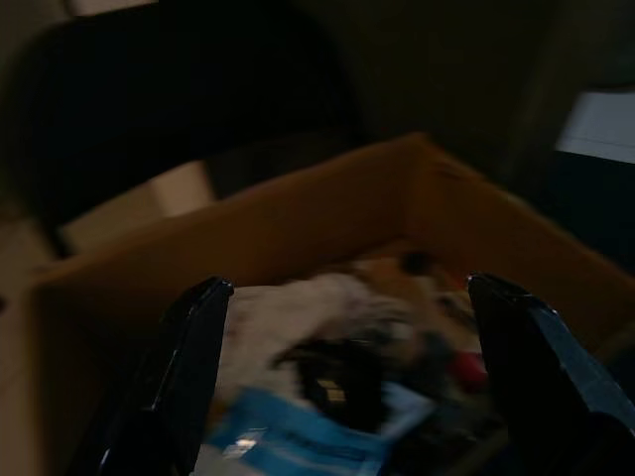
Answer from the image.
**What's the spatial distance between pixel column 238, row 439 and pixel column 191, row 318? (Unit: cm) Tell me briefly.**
Straight-line distance, pixel column 238, row 439 to pixel column 191, row 318: 25 centimetres.

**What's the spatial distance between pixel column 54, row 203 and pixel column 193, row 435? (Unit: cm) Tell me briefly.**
Straight-line distance, pixel column 54, row 203 to pixel column 193, row 435: 40 centimetres.

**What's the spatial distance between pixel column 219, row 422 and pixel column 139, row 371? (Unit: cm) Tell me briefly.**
Straight-line distance, pixel column 219, row 422 to pixel column 139, row 371: 28 centimetres.

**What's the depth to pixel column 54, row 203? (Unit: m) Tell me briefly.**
The camera is separated from pixel column 54, row 203 by 0.39 metres.

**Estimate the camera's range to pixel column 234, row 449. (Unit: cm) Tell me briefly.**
Pixel column 234, row 449 has a depth from the camera of 29 centimetres.

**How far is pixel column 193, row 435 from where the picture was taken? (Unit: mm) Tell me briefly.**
Pixel column 193, row 435 lies at roughly 79 millimetres from the camera.

